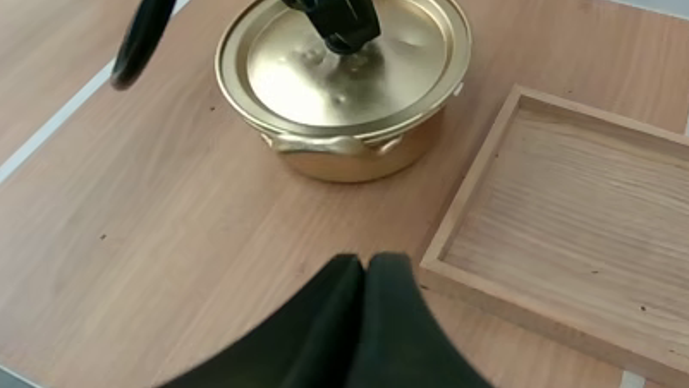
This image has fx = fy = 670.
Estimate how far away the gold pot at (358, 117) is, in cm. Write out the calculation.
Real size ≈ 15.2 cm
Edge pixels: (234, 106), (469, 52)
Size in pixels = sqrt((469 - 234)^2 + (106 - 52)^2) = 241 px
Depth = focal length * real size / size in pixels = 670 * 15.2 / 241 = 42.3 cm
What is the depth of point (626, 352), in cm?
35.9
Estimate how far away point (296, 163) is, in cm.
44.5
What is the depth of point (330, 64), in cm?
43.4
